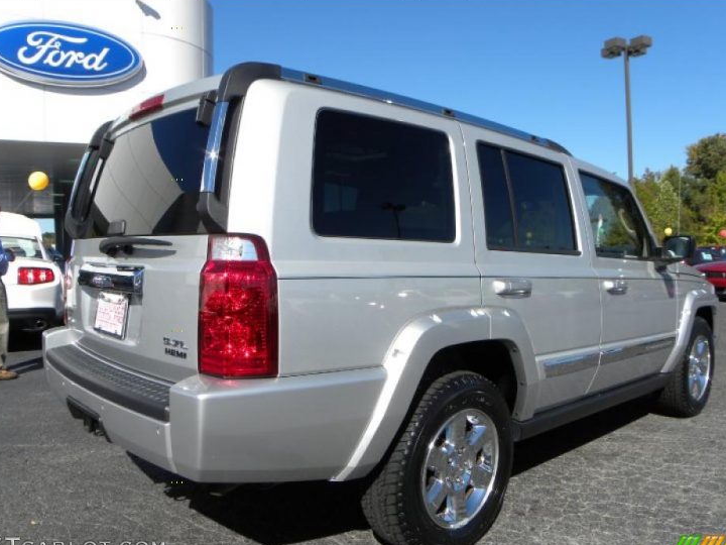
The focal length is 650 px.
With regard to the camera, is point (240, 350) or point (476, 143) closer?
point (240, 350)

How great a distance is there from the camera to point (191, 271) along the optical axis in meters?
2.31

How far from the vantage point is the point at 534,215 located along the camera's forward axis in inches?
135

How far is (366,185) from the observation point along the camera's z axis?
8.57 feet

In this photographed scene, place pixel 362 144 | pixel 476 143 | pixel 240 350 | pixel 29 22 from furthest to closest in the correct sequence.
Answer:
pixel 29 22 → pixel 476 143 → pixel 362 144 → pixel 240 350

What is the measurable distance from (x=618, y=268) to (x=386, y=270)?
2.03 meters

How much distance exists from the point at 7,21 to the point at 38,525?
14.1 m

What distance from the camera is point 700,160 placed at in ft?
226

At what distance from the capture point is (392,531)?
253cm

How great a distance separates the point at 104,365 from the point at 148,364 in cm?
43

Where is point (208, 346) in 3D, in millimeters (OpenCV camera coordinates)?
(-531, 254, 2231)

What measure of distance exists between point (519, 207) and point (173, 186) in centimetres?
172

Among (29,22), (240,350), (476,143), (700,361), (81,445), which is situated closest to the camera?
(240,350)

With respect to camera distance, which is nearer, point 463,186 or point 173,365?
point 173,365

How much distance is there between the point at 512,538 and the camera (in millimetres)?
2878

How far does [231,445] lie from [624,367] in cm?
271

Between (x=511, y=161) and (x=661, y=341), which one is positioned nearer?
(x=511, y=161)

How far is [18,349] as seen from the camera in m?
8.07

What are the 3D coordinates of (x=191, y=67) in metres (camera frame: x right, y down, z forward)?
(-4.24, -5.07, 16.14)

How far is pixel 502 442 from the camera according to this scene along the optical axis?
2939mm

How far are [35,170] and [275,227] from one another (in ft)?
58.0

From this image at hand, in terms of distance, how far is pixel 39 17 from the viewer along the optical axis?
14.2 m

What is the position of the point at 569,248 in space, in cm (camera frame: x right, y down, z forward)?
(116, -13, 362)
